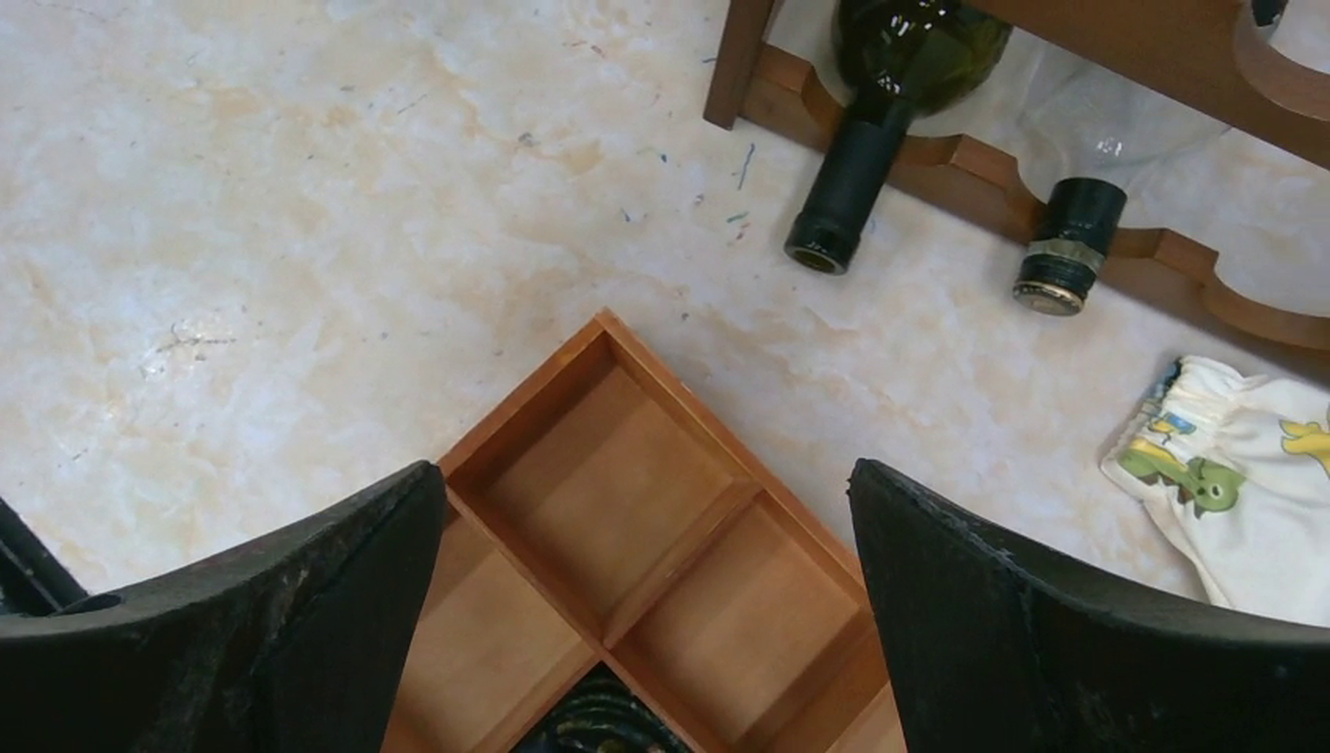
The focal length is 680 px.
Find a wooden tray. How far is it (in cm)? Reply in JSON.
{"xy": [639, 557], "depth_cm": 28.7}
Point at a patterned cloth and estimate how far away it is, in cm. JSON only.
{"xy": [1220, 454], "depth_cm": 29.0}
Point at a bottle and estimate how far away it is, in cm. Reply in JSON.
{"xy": [921, 47], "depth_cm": 27.3}
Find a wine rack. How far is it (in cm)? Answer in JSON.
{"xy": [1184, 46], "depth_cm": 19.2}
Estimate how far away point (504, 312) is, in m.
0.302
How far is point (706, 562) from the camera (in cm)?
28.9
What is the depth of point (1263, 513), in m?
0.278
